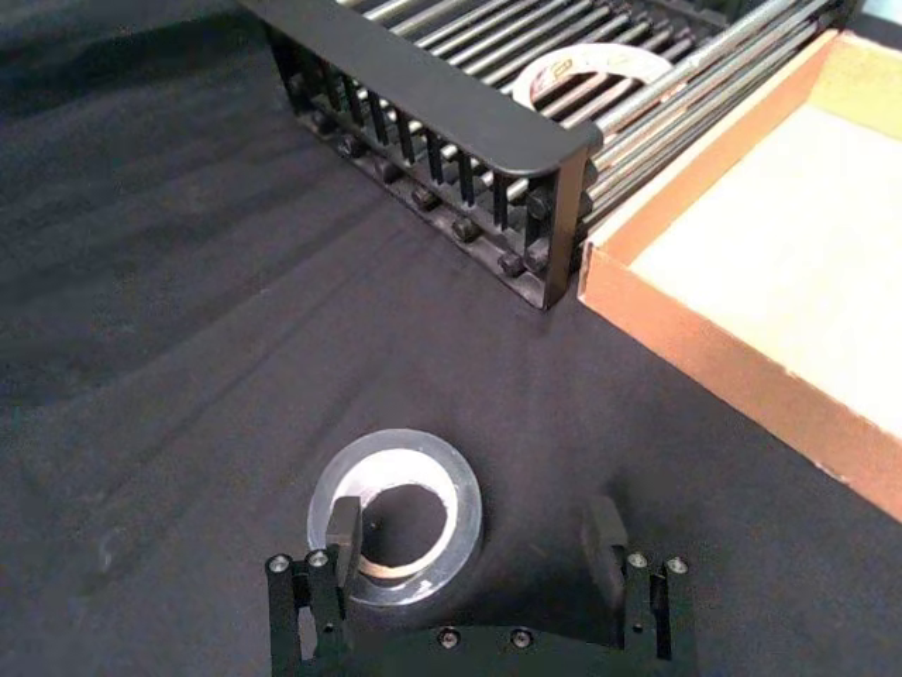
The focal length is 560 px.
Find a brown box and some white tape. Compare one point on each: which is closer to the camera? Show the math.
Brown box: at (750, 264), depth ≈ 25.3 cm
White tape: at (640, 64), depth ≈ 31.8 cm
Compare the depths: 25.3 < 31.8
Closer: brown box
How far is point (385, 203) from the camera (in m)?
0.30
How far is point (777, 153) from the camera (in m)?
0.29
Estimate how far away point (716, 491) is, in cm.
20.1
